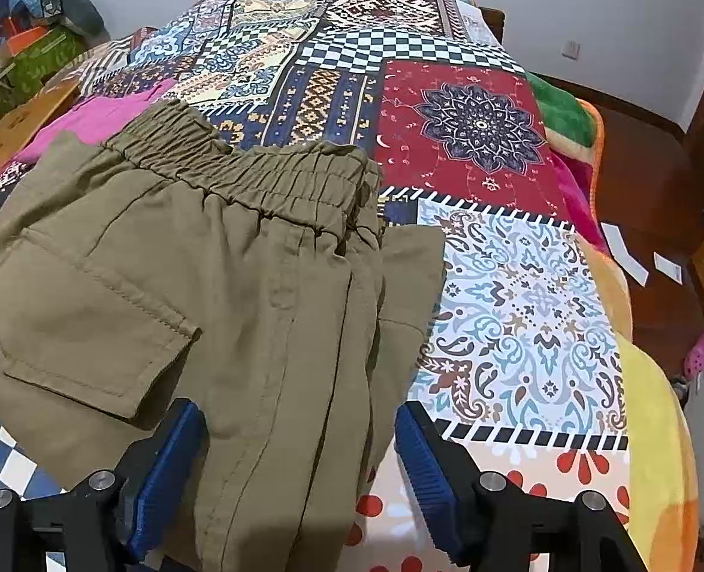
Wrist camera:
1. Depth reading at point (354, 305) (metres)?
0.150 meters
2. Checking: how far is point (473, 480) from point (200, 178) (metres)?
0.183 meters
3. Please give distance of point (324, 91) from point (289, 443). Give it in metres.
0.295 meters
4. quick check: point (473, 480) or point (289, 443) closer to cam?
Point (473, 480)
